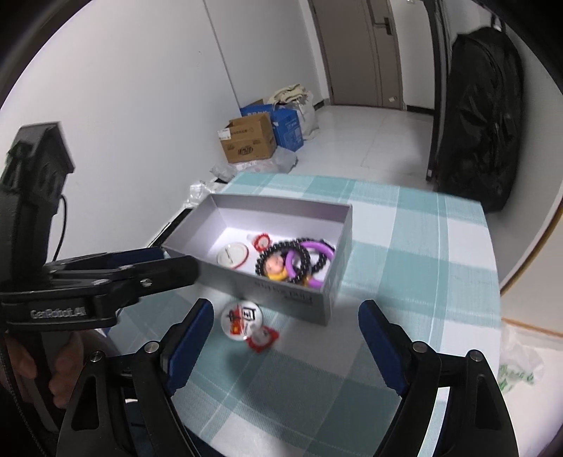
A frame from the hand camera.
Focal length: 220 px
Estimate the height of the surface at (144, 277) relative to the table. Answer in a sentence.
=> It's 12.3 centimeters up.
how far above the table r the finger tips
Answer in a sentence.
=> The tips are 6.9 centimeters up.
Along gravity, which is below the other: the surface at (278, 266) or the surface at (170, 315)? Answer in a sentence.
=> The surface at (170, 315) is lower.
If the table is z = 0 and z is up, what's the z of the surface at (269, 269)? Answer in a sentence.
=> Its height is 2.7 centimeters.
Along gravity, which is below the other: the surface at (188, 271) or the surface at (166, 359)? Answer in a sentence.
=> The surface at (188, 271) is lower.
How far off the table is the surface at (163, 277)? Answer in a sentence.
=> Its height is 11.4 centimeters.
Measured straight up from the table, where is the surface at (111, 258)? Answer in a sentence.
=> It's 10.9 centimeters up.
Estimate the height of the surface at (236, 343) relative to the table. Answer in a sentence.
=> It's 0.0 centimeters up.
